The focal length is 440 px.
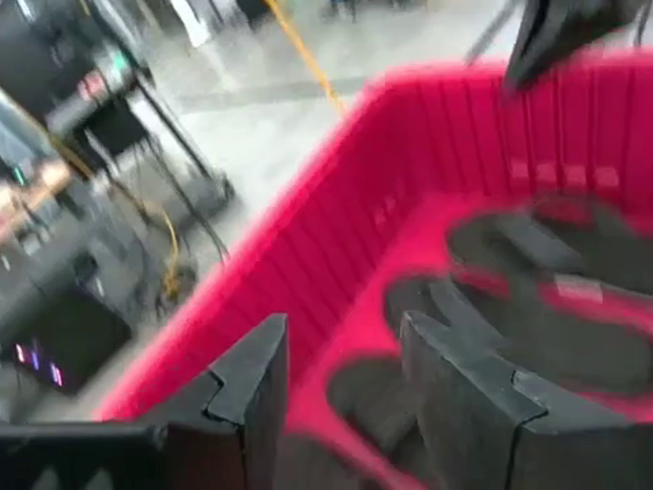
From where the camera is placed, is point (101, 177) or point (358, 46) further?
point (358, 46)

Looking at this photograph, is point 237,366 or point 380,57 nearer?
point 237,366

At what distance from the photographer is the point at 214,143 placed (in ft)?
11.978

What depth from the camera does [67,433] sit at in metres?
0.034

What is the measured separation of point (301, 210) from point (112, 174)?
2.643 meters

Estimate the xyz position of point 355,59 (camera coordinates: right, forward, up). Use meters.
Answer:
(0.224, 3.471, 1.455)

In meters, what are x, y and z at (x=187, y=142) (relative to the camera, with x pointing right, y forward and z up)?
(-0.926, 2.871, 0.680)

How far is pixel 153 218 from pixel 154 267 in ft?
1.199

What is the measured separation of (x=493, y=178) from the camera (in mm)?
612

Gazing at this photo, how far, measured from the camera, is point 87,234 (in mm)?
2415

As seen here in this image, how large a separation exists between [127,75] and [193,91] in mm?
2709

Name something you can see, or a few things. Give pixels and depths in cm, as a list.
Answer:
- black slides [557,332]: 47.3 cm
- bin wall [312,232]: 52.9 cm

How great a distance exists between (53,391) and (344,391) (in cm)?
231.6

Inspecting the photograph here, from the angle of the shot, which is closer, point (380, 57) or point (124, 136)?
point (124, 136)

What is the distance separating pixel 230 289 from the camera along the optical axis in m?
0.451

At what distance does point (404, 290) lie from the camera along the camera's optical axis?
1.930 feet

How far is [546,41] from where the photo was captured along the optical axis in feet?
1.094

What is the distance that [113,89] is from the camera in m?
2.344
